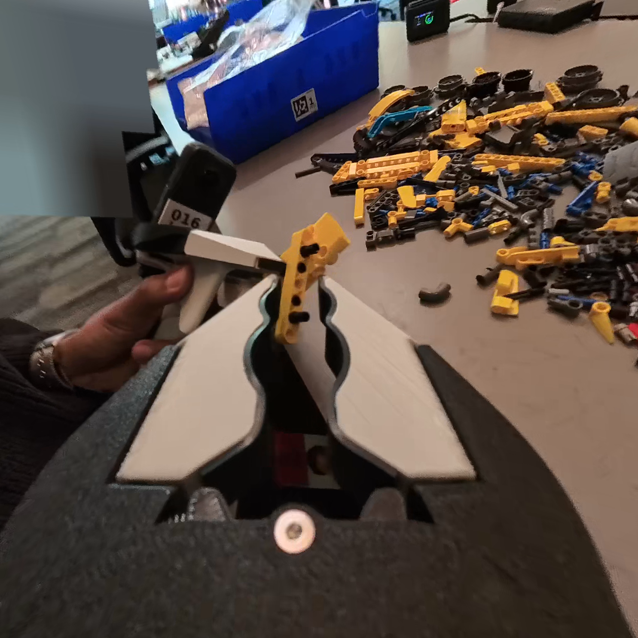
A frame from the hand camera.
Could you estimate how far the table near 571,425 is from the camera? [centimeters] Answer: Around 16.9 centimetres.
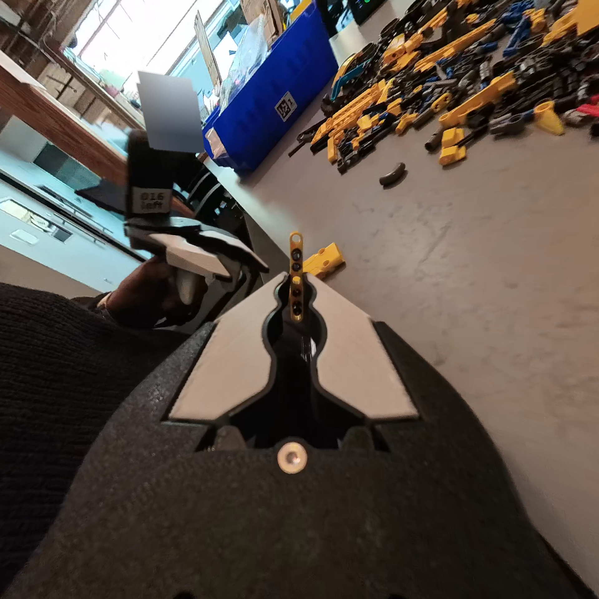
Could you estimate how far the blue bin near 269,107 is from the camera? [centimeters] Answer: Around 46.6 centimetres.
